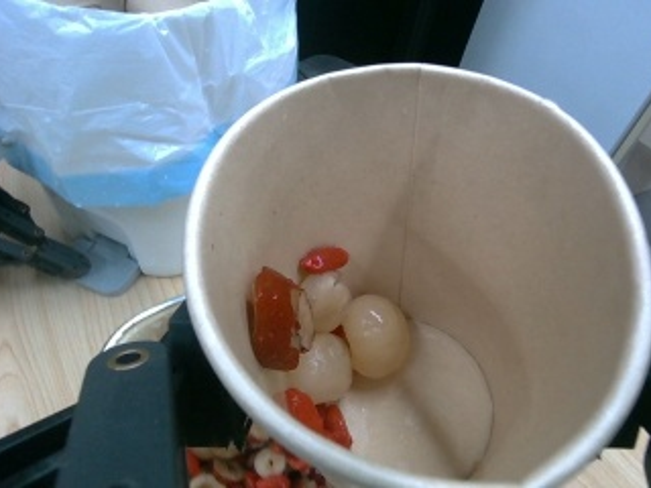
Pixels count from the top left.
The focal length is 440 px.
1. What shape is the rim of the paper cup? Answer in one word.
Round
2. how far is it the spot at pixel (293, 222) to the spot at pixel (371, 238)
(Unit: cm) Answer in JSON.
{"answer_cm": 4.2}
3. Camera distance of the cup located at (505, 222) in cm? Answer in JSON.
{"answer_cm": 11.4}
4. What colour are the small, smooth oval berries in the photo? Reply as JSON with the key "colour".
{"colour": "red"}
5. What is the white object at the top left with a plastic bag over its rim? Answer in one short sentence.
It is a bin lined with a plastic bag.
